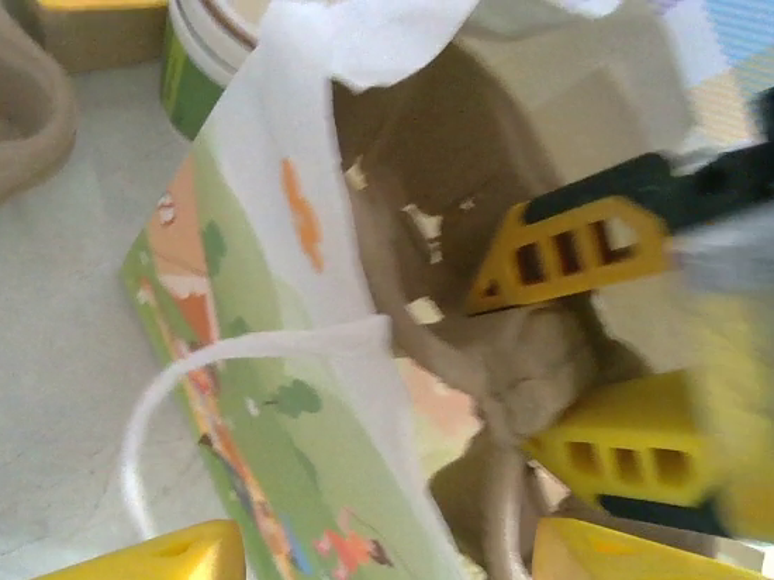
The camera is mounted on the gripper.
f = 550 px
Depth reading at the cup at (x=197, y=78) (inches)?
10.8 in.
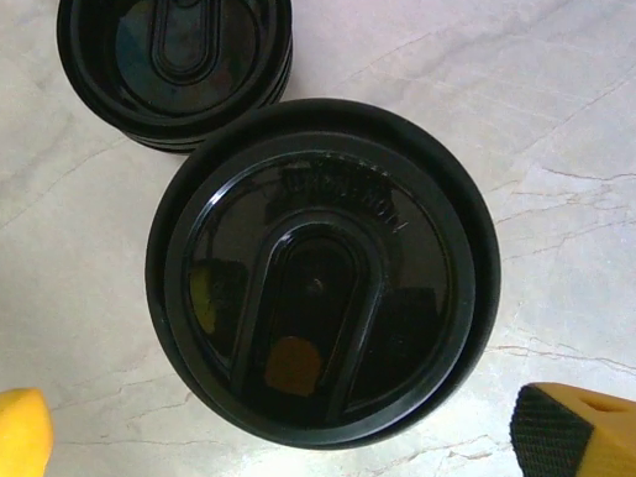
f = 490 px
Depth reading at the spare lid (inches)?
7.8 in.
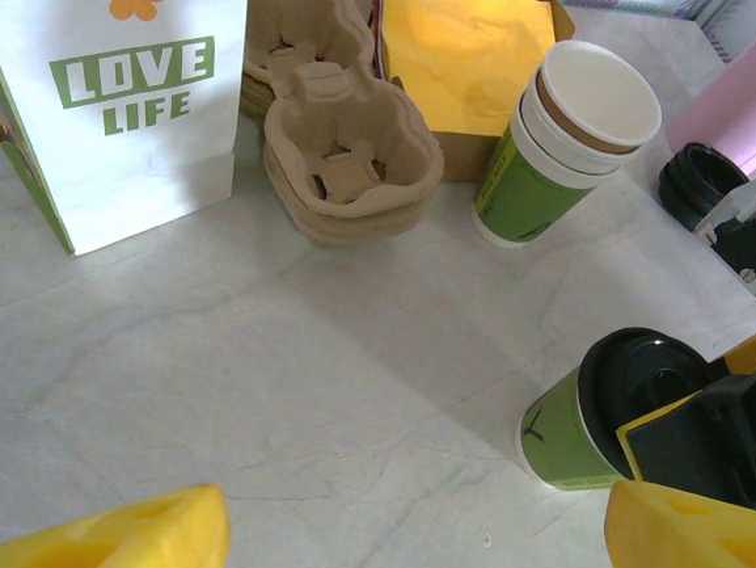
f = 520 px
Depth reading at the black-lidded green paper cup at (x=557, y=440) (inches)?
12.0 in.
